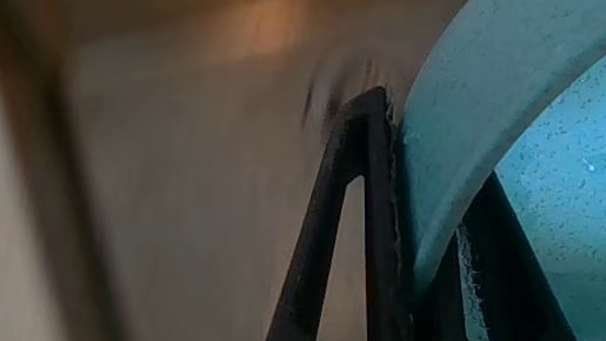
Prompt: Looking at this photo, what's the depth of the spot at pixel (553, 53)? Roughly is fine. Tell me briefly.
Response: 85 mm or so.

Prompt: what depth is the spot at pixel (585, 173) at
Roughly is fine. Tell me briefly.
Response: 154 mm from the camera.

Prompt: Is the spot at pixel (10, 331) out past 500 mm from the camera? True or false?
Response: False

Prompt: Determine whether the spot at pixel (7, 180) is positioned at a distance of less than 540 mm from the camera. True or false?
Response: True

